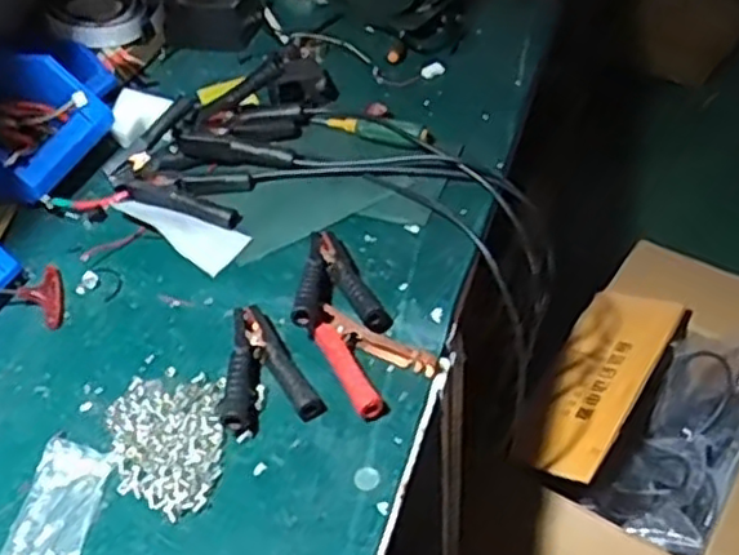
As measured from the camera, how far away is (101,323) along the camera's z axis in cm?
81.8

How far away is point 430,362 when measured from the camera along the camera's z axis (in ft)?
2.440

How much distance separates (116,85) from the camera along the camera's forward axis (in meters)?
1.098

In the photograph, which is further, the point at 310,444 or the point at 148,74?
the point at 148,74

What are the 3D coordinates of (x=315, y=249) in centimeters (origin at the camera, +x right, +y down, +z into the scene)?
(-5.5, -2.8, 82.4)

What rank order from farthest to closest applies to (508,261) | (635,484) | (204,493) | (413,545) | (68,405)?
1. (635,484)
2. (413,545)
3. (508,261)
4. (68,405)
5. (204,493)

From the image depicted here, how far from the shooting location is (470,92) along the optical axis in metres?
1.067

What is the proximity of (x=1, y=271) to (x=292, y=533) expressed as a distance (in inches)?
17.06

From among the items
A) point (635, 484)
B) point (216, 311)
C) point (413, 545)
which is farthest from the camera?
point (635, 484)

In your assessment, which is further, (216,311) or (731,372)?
(731,372)

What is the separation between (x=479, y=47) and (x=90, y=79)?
54.5 cm

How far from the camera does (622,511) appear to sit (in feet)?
3.888

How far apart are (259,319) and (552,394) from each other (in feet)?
2.119

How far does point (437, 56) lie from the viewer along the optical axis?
1.139 metres

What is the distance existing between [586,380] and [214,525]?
0.789 metres

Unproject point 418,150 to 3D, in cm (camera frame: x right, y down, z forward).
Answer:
(5.8, -15.1, 96.5)

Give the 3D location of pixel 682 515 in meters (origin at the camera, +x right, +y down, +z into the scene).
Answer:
(0.453, 0.344, 1.187)

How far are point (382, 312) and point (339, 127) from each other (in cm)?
32.0

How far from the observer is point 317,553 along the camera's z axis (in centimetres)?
62.9

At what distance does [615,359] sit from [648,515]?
243 millimetres

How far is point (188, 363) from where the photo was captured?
0.772 metres

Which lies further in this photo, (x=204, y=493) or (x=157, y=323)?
(x=157, y=323)

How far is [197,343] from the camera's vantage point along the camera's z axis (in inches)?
31.14
